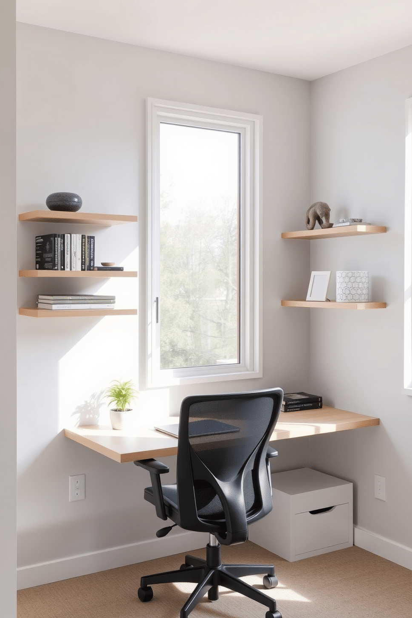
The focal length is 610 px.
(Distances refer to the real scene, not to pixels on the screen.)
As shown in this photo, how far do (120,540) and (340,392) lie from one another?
1483 mm

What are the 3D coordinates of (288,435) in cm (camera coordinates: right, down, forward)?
(40, 61, 293)

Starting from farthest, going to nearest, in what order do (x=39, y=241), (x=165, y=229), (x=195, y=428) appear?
(x=165, y=229) → (x=39, y=241) → (x=195, y=428)

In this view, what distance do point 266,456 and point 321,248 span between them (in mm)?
1544

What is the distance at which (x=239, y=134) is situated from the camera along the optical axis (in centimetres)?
358

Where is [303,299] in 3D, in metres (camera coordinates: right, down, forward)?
(0.60, -0.06, 3.76)

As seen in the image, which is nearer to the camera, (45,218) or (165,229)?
(45,218)

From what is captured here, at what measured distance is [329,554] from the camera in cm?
329

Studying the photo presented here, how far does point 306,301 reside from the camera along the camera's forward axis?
11.7 feet

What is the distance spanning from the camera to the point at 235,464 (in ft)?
8.11

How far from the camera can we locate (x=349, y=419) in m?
3.27

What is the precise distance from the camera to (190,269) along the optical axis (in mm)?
3432

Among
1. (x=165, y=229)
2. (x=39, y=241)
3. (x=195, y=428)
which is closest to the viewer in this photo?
(x=195, y=428)

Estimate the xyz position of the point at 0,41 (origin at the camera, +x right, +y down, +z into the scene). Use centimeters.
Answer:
(-43, -56, 128)

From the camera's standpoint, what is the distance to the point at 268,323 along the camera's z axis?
364cm

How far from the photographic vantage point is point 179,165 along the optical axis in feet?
11.1

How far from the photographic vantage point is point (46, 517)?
2.96 m

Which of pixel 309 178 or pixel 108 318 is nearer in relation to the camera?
pixel 108 318

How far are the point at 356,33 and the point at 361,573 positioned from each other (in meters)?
2.68

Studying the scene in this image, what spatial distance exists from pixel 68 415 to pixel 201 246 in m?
1.19

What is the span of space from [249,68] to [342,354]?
1.74 meters

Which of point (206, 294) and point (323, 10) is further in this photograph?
point (206, 294)

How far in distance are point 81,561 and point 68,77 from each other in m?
2.38
